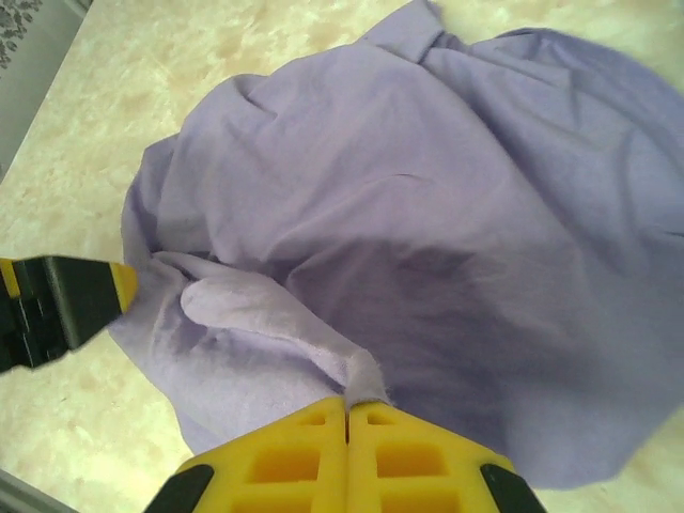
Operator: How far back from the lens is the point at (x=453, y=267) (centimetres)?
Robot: 27.5 cm
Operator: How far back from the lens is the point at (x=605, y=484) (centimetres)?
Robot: 22.7 cm
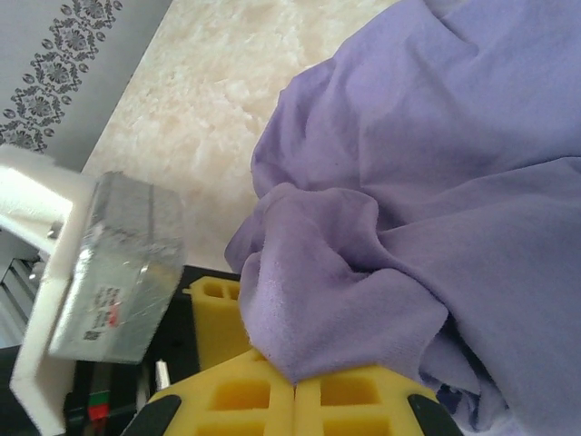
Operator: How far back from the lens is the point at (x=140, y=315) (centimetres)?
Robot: 9.9 cm
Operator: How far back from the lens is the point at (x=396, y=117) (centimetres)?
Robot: 24.6 cm
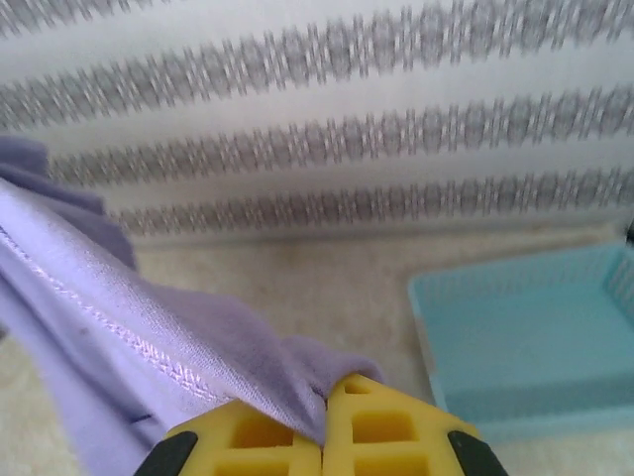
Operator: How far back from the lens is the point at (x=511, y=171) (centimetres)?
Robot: 60.7 cm
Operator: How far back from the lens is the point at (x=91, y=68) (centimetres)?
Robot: 57.3 cm
